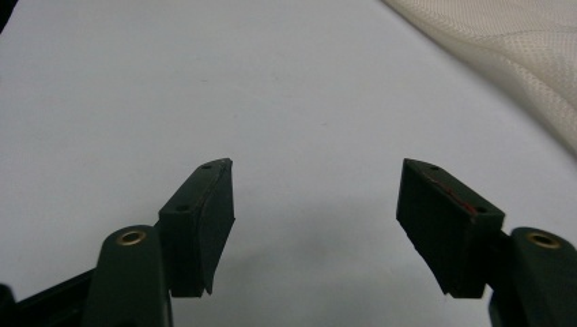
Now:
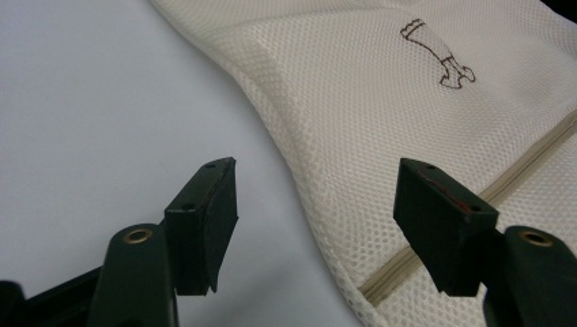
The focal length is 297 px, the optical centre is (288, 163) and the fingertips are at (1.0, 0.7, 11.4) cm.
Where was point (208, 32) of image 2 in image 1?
[483, 38]
